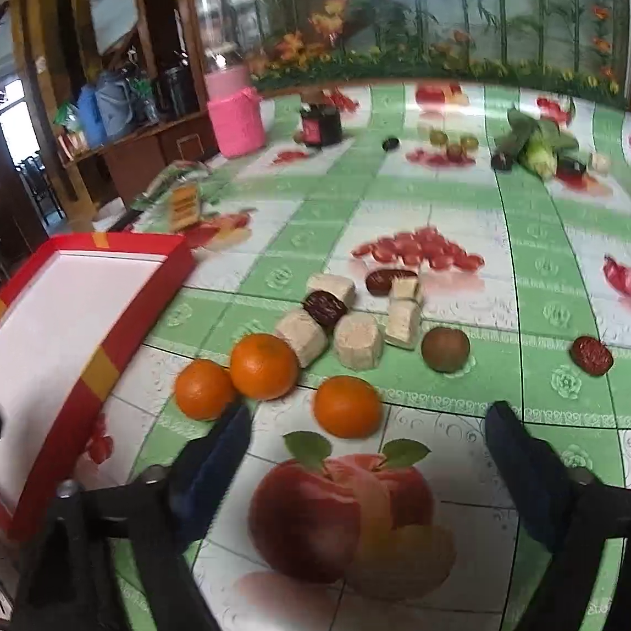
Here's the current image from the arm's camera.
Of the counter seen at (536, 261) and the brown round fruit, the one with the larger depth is the counter.
